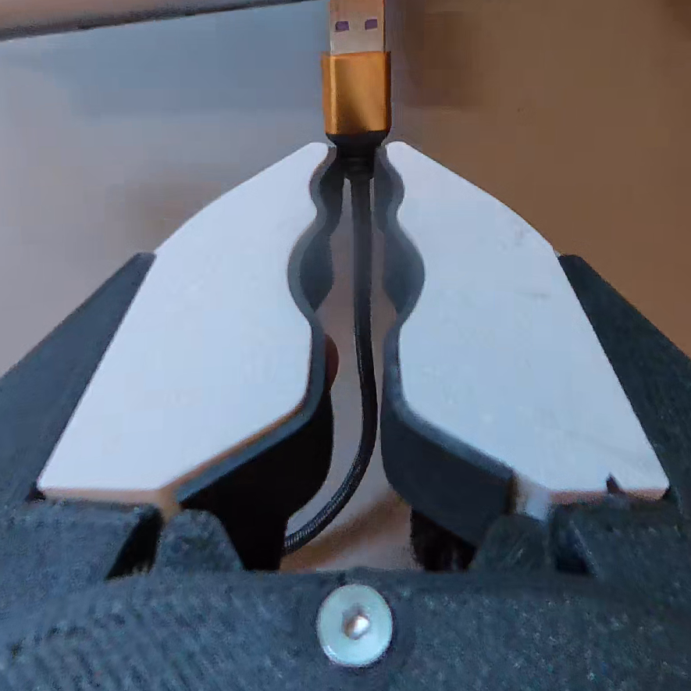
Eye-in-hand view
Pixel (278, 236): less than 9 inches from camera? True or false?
True

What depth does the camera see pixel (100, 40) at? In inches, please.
6.1 inches

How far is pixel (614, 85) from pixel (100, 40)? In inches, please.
6.9 inches

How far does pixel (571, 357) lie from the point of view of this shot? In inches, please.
3.2 inches

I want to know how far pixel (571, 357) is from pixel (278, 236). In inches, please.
1.8 inches

